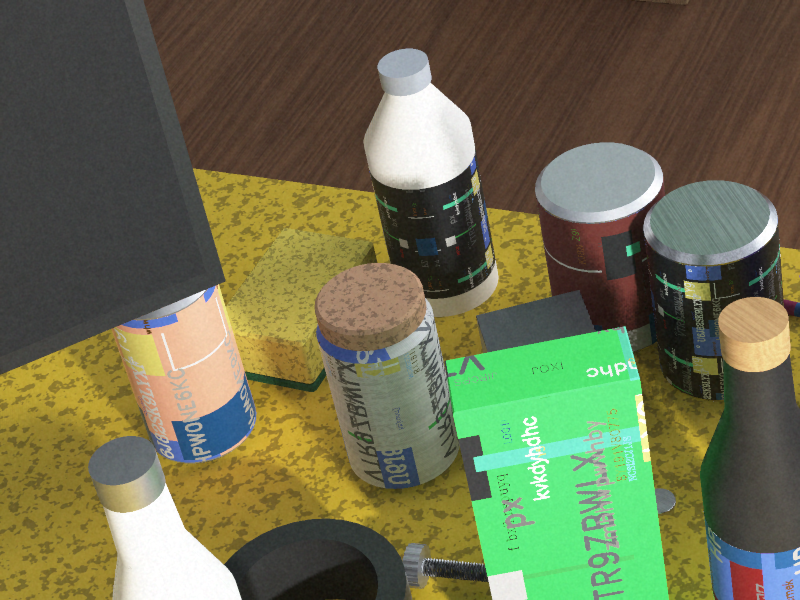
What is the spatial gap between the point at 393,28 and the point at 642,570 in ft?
6.330

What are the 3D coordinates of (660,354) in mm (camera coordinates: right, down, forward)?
(151, 32, 1193)

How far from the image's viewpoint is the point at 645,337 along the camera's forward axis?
1217mm

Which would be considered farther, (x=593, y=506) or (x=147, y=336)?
(x=147, y=336)

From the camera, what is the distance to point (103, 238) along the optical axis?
3.458 feet

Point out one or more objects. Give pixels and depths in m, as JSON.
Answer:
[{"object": "bottle", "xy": [430, 187], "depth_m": 1.219}, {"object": "bolt", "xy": [431, 567], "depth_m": 1.103}]

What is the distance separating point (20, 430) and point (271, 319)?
173 mm

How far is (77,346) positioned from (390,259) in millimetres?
213

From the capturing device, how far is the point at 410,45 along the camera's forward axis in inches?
111.62

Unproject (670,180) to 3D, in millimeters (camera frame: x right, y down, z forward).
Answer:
(330, -146, 2506)

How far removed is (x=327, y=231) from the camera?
137.0 centimetres

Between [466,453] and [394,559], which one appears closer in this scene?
[466,453]

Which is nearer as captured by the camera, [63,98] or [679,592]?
[63,98]

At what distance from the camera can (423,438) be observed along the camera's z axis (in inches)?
45.13

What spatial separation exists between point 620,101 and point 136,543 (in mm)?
1831

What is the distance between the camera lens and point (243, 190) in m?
1.422

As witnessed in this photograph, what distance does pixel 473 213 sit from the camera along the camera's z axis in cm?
124.7

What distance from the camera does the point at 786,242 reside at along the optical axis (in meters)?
2.380
